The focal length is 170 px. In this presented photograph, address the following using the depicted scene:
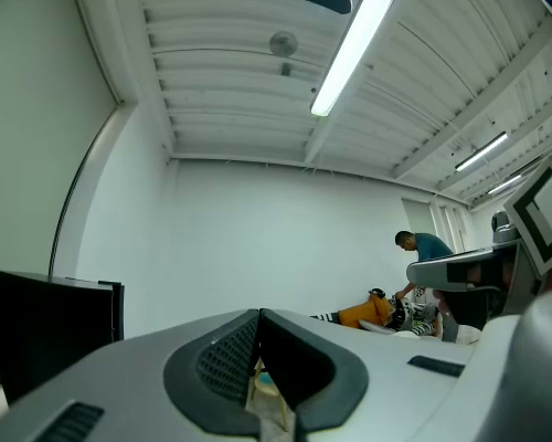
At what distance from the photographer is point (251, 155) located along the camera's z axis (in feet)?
7.29

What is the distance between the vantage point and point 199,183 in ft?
6.88

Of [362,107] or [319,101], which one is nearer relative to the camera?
[319,101]

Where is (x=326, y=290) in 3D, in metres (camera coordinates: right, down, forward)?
(0.665, 0.888, 2.037)

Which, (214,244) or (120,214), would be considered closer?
(120,214)

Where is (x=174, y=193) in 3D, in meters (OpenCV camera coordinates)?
(-1.338, -0.375, 1.963)

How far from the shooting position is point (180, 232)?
5.983ft

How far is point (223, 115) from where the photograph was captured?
69.06 inches

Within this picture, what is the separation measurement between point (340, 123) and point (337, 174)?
924 mm

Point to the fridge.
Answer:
(50, 328)

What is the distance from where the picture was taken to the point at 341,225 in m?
2.42

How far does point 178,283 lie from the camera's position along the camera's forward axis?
1.63 meters

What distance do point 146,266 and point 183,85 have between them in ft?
6.70

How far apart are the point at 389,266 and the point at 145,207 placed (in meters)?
3.48

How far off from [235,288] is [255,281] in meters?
0.25

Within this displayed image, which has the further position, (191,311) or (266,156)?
(266,156)

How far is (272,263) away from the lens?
1991 millimetres

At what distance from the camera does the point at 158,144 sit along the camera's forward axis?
1.64 metres
